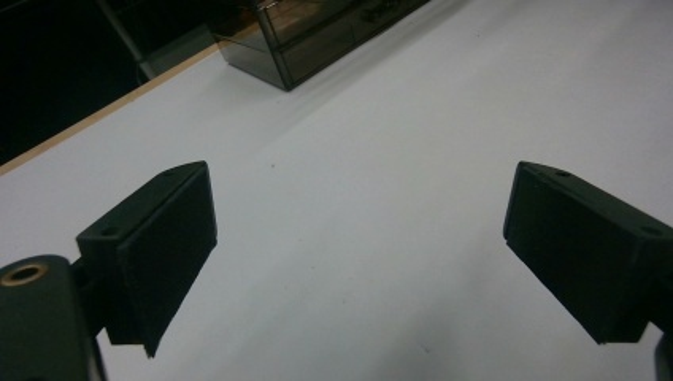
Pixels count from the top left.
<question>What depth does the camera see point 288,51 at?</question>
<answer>From where the picture was taken, point 288,51 is about 277 millimeters away.</answer>
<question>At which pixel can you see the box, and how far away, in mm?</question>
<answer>318,40, 290 millimeters</answer>
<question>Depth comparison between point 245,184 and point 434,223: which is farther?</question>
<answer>Ranking point 245,184 and point 434,223 by depth, the farther comes out as point 245,184.</answer>
